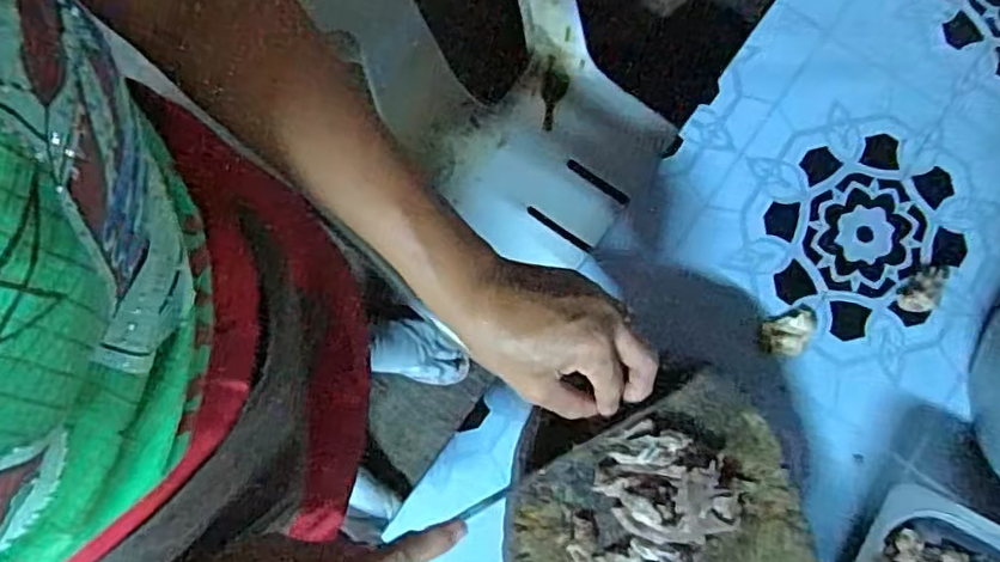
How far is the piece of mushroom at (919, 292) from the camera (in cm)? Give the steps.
Opposite edges: (897, 306), (948, 268)
Real size: about 4.7 cm
Apparent size = sqrt((948 - 897)^2 + (306 - 268)^2) = 64 px
Focal length: about 730 px
Depth = focal length * real size / apparent size = 730 * 4.7 / 64 = 53.6 cm
